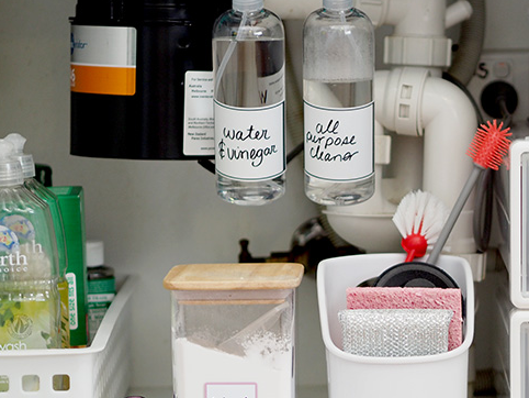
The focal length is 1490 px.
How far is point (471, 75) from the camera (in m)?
1.565
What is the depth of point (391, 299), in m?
1.344
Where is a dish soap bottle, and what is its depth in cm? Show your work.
Pixel: (59, 236)
Endpoints: (22, 135), (70, 344)
Span in pixels = sqrt((70 - 22)**2 + (344 - 135)**2) = 214 px
Real span ~ 19.8 cm
Depth = focal length * real span / span in pixels = 1490 * 19.8 / 214 = 137.9 cm
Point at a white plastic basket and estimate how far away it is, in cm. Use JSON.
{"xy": [394, 389], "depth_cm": 130.3}
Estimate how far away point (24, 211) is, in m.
1.333
